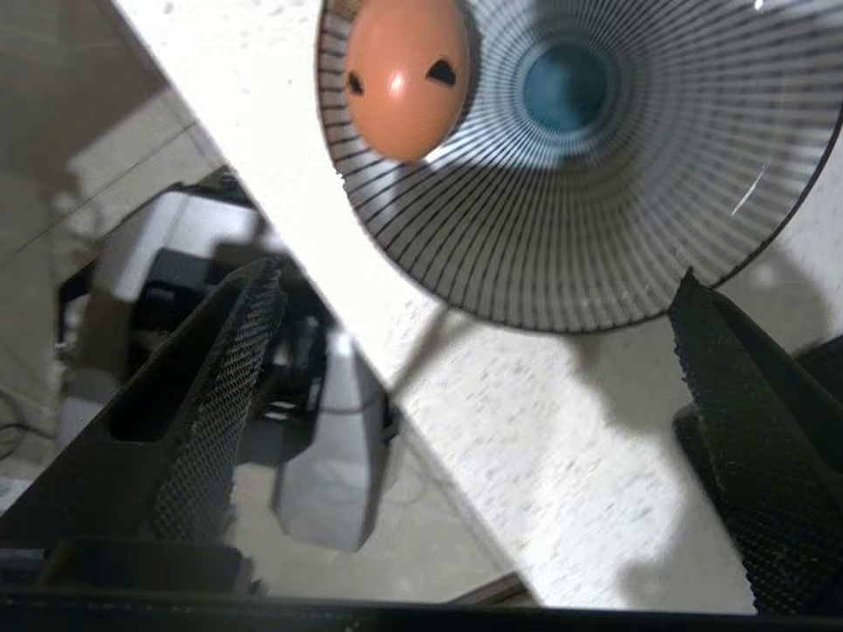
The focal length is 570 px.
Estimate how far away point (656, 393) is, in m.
0.265
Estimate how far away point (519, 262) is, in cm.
23.1
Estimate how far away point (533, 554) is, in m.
0.297
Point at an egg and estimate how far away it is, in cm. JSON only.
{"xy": [407, 78], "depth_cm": 17.7}
